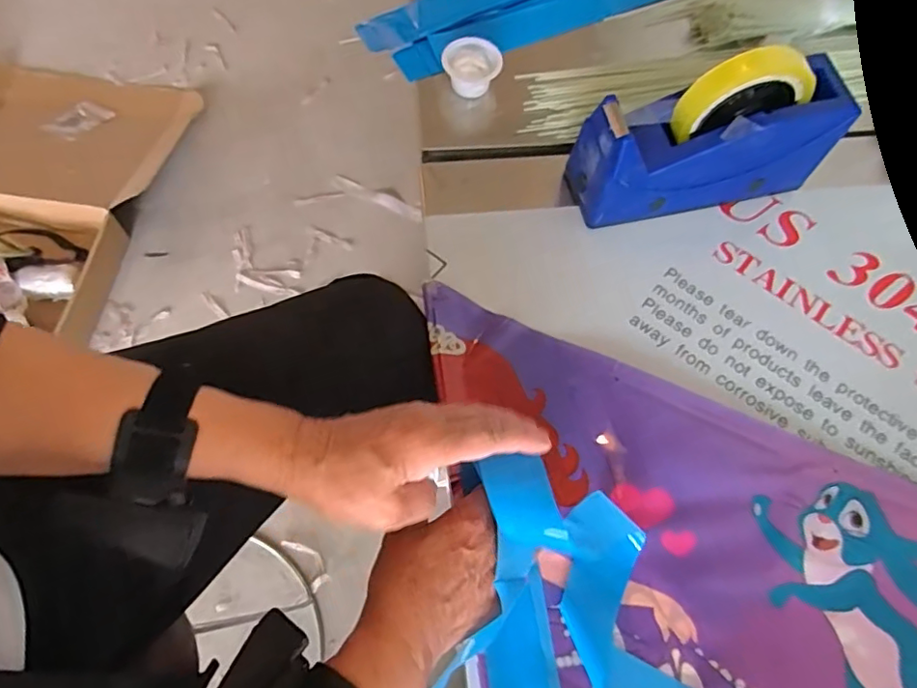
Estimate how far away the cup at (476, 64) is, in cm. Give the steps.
Endpoints: (472, 36), (472, 99)
Actual size ~ 5.9 cm
Size in pixels = 99 - 36 = 63 px
Focal length ~ 570 px
Distance = focal length * actual size / size in pixels = 570 * 5.9 / 63 = 53.4 cm
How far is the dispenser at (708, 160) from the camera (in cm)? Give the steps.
Endpoints: (566, 166), (859, 106)
Actual size ~ 24.2 cm
Size in pixels = sqrt((859 - 566)**2 + (166 - 106)**2) = 299 px
Distance = focal length * actual size / size in pixels = 570 * 24.2 / 299 = 46.1 cm
